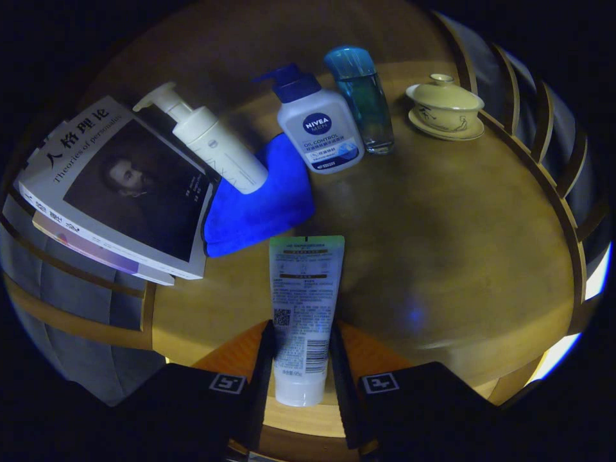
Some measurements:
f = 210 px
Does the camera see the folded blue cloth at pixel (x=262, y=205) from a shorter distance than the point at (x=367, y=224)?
No
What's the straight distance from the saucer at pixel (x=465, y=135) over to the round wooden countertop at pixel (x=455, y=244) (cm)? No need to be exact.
~14 centimeters
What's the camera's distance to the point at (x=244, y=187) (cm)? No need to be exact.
Approximately 23 centimeters.
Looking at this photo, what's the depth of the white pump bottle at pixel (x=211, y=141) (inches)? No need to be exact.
7 inches or so.
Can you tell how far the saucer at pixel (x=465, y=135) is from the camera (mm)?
155 millimeters.
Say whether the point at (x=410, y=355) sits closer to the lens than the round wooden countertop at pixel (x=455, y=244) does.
Yes
